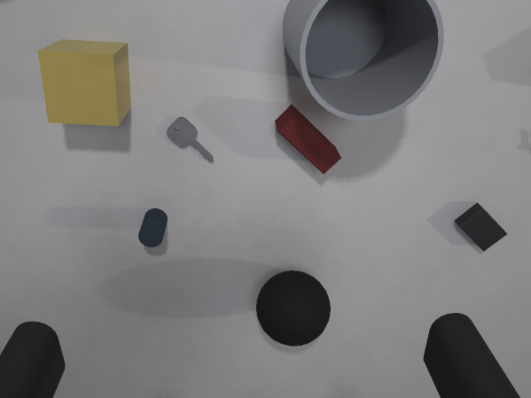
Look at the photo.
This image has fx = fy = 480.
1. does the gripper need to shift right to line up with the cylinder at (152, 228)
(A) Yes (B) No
(B) No
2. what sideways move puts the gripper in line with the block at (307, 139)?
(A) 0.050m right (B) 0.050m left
(A) 0.050m right
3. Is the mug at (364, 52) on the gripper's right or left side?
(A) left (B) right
(B) right
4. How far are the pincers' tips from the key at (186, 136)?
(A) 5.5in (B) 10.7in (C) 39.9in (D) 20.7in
(B) 10.7in
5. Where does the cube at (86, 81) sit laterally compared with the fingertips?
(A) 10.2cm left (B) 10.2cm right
(A) 10.2cm left
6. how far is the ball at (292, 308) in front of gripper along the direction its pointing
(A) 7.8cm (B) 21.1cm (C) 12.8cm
(B) 21.1cm
